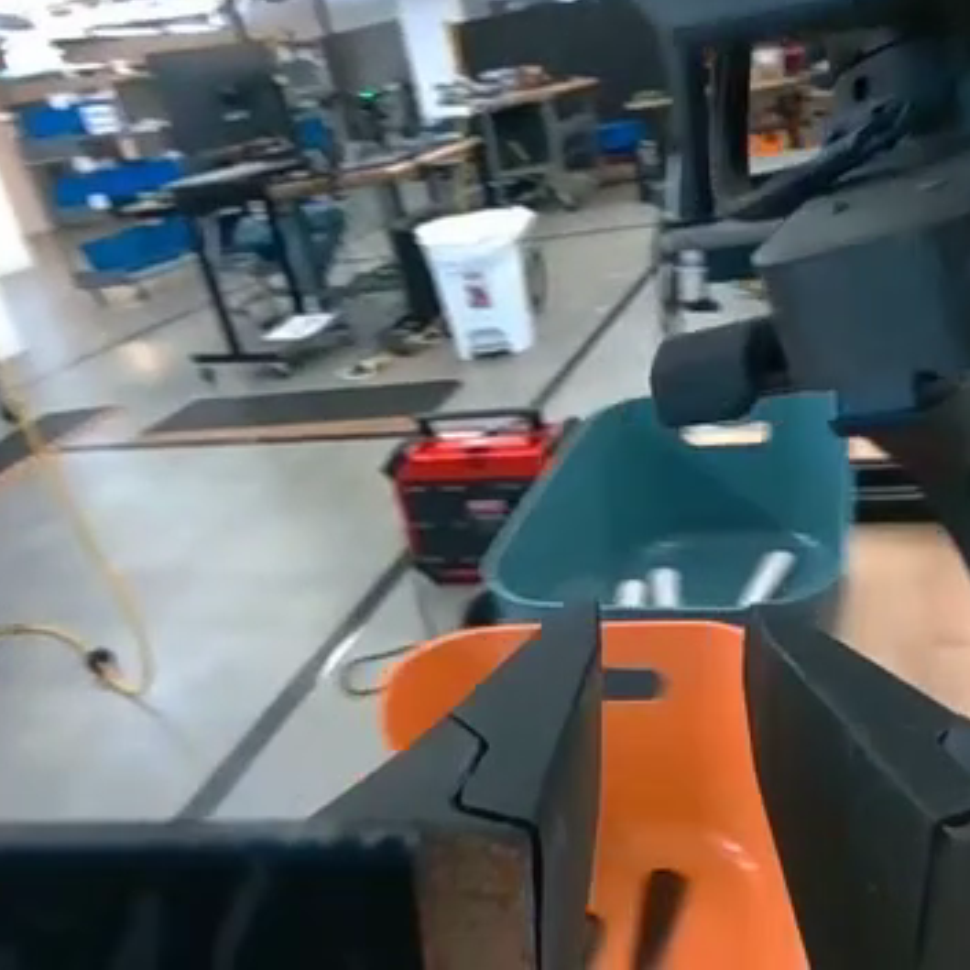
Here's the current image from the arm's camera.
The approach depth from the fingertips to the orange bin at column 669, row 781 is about 25.8 cm.
